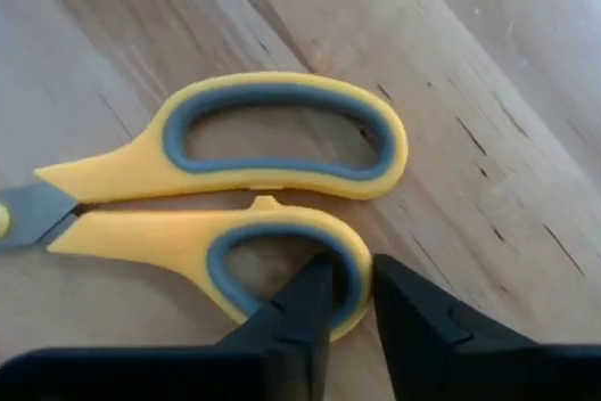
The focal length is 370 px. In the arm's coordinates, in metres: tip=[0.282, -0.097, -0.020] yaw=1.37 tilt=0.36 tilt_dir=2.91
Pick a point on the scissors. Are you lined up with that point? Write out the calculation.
Scissors: pixel (181, 240)
Going straight down, the gripper lands at: (357, 268)
Gap right in the picture: about -0.047 m
Gap up in the picture: about 0.009 m
Picture right, in the arm's axes = (cos(yaw), sin(yaw)) = (cos(1.37), sin(1.37)) = (0.199, 0.980)
Picture up, in the arm's axes = (-sin(yaw), cos(yaw)) = (-0.980, 0.199)
Move = gap right * picture right + gap up * picture up = -0.047 * (0.199, 0.980) + 0.009 * (-0.980, 0.199) = (-0.018, -0.044) m
Target = tip + move = (0.282, -0.097) + (-0.018, -0.044) = (0.264, -0.141) m
Distance to move = sqrt((-0.018)^2 + (-0.044)^2) = 0.048 m
Lined up (within 0.02 m)? 0.048 >= 0.02, so no
